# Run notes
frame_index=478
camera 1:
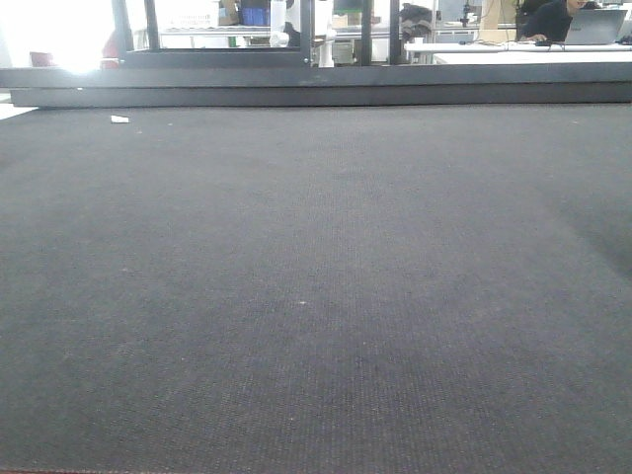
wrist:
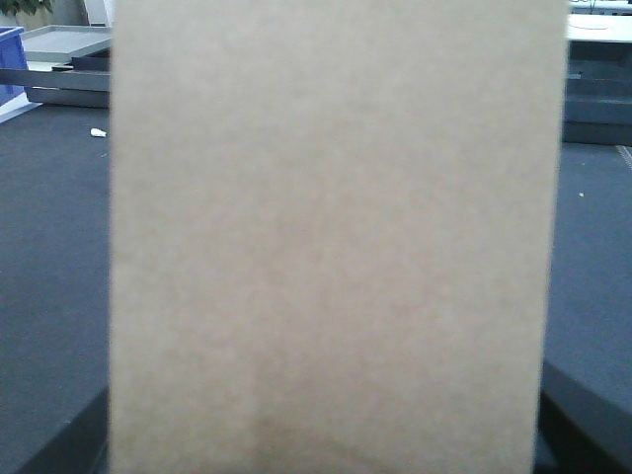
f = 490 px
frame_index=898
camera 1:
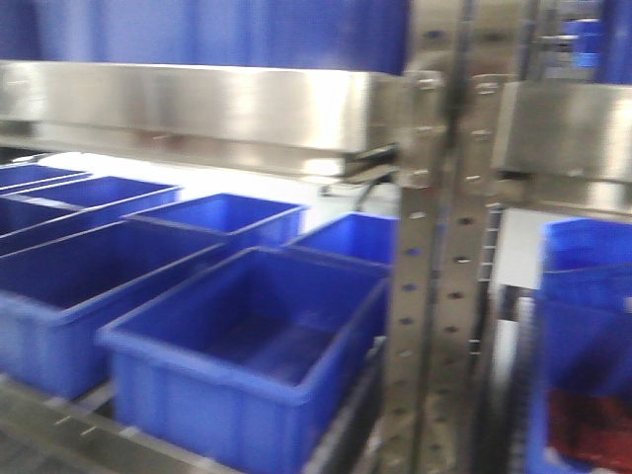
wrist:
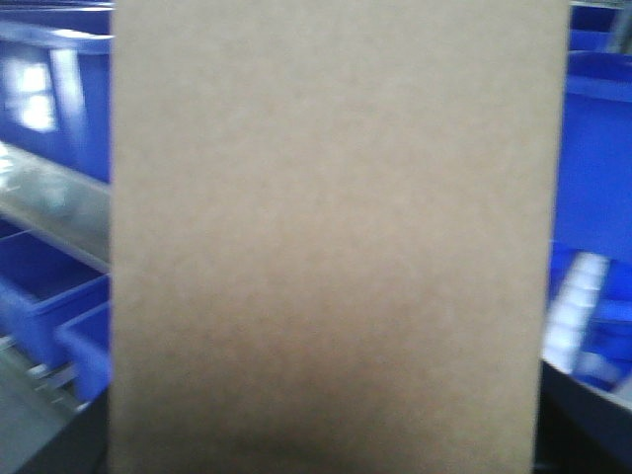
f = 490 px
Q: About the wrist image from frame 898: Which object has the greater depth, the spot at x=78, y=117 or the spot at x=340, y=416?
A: the spot at x=78, y=117
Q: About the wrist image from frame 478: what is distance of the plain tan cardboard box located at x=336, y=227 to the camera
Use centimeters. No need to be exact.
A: about 7 cm
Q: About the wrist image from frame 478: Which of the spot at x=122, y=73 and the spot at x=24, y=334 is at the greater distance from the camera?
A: the spot at x=24, y=334
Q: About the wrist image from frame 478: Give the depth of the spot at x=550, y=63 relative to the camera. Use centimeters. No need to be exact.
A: about 7 cm
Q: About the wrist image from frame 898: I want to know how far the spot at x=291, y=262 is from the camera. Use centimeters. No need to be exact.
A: about 7 cm
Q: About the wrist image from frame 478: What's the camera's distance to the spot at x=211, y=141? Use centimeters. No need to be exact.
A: about 7 cm
